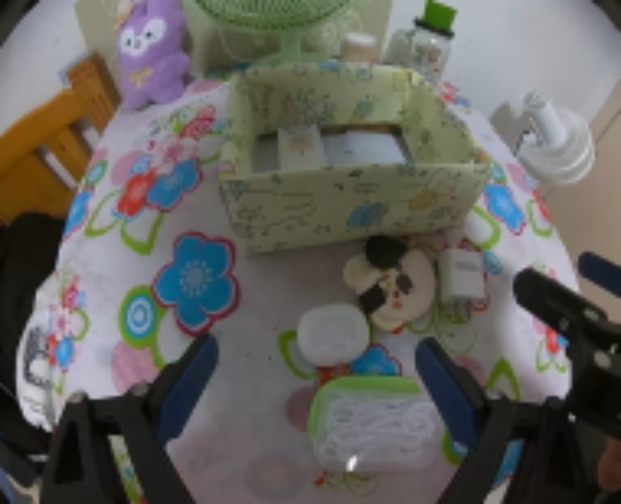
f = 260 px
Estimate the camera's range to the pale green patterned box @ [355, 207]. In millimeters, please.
169 mm
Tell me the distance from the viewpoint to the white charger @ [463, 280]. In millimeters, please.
190 mm
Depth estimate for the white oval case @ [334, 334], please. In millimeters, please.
174 mm
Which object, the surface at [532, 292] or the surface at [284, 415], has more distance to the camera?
the surface at [284, 415]
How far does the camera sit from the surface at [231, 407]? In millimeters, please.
164 mm
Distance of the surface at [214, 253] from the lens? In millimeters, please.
218 mm
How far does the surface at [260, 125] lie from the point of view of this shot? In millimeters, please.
250 mm
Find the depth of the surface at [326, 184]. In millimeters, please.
143 mm
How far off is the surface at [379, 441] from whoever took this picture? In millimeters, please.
134 mm
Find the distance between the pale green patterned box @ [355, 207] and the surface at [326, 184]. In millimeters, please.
35 mm
